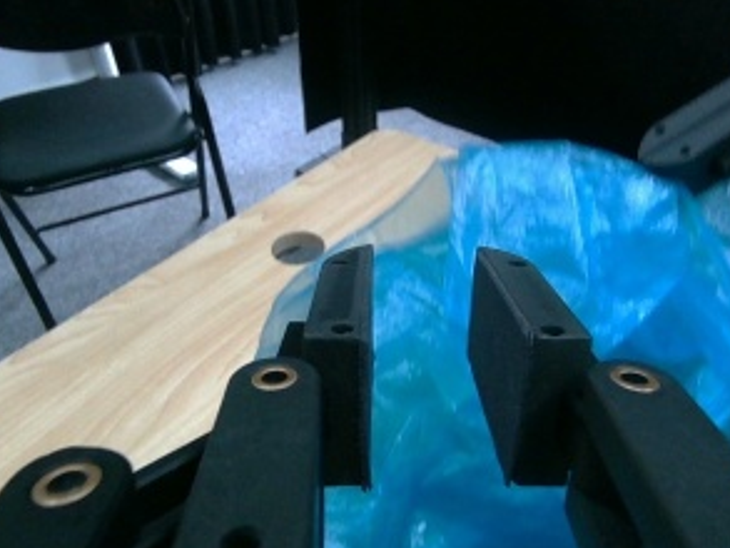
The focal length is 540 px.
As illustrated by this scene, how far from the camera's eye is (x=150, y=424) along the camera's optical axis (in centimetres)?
36.6

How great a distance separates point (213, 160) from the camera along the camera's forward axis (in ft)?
3.683

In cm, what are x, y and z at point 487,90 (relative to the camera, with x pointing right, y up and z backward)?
(27.2, 40.8, -120.2)

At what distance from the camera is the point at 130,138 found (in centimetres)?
102.2

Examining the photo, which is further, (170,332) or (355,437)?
(170,332)

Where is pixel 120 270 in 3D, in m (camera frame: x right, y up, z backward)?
(-0.633, 0.010, -1.409)

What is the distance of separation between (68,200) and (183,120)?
0.735 metres

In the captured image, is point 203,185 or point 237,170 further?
point 237,170

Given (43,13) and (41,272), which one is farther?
(41,272)

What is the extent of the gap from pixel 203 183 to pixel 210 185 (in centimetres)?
16.2

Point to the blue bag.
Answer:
[619, 265]

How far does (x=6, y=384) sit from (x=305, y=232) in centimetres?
27.1

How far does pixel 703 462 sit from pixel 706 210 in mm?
137

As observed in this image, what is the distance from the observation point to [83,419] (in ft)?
1.216

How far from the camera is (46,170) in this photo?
960 mm

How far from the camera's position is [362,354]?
7.5 cm

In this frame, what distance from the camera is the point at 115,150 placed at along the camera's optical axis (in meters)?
1.005

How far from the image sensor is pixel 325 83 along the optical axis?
5.000ft
